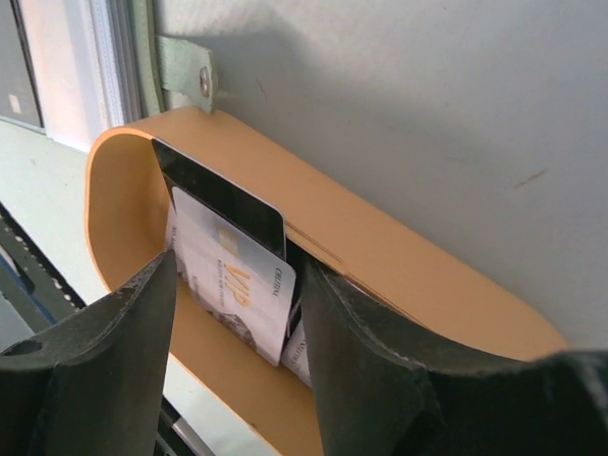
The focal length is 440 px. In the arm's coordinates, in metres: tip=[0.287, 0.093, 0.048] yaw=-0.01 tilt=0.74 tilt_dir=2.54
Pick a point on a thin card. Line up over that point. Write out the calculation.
Thin card: pixel (242, 277)
Spot straight below the gripper: (244, 255)
Gap right in the image ≈ -0.004 m
Gap up in the image ≈ -0.015 m
Image right, in the arm's axes = (cos(yaw), sin(yaw)) = (cos(-0.01), sin(-0.01)) = (1.000, -0.010)
Image up, in the arm's axes = (-sin(yaw), cos(yaw)) = (0.010, 1.000)
Move = gap right * image right + gap up * image up = -0.004 * (1.000, -0.010) + (-0.015) * (0.010, 1.000) = (-0.004, -0.015) m
Target = tip + move = (0.287, 0.093) + (-0.004, -0.015) = (0.283, 0.078) m
Distance to move = sqrt((-0.004)^2 + (-0.015)^2) = 0.016 m
Lined up already (within 0.02 m)? 0.016 < 0.02, so yes
